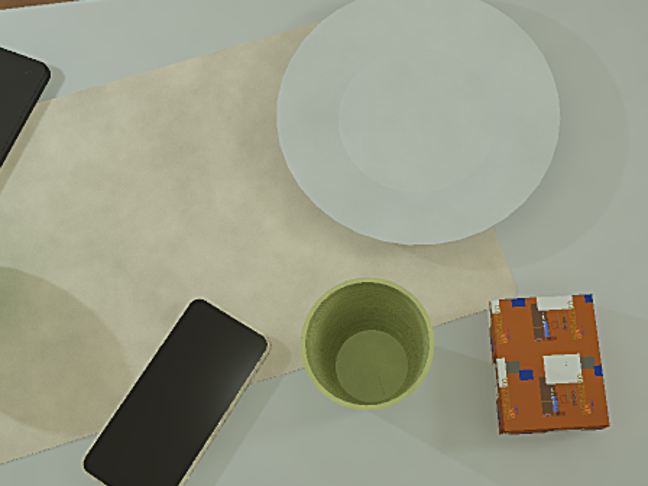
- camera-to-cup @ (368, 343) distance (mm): 626
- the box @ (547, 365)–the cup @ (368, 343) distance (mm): 127
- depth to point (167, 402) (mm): 622
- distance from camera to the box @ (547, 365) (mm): 589
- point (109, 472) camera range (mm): 611
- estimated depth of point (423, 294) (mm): 638
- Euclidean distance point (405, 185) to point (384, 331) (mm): 114
